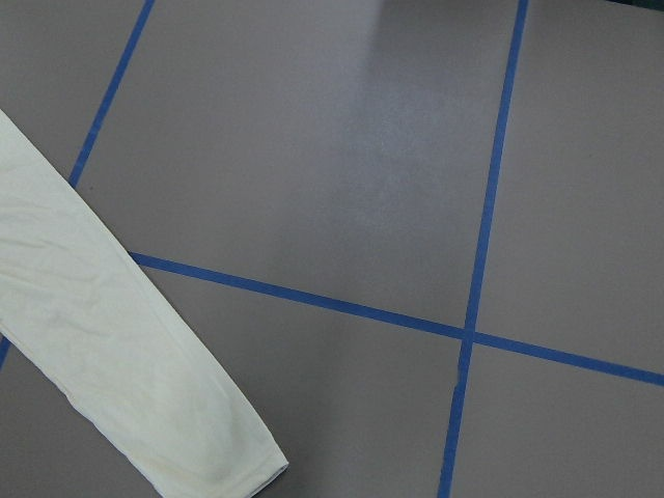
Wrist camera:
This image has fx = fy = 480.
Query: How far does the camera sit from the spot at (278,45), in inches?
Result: The depth is 20.2 inches.
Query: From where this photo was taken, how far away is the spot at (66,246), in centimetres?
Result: Depth: 45.2 centimetres.
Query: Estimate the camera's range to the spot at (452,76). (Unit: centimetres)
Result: It's about 50.4 centimetres away.
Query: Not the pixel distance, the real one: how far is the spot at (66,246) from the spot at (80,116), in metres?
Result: Estimated: 0.137 metres.
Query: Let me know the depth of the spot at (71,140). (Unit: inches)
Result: The depth is 18.9 inches.
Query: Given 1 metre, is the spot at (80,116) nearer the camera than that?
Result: Yes.
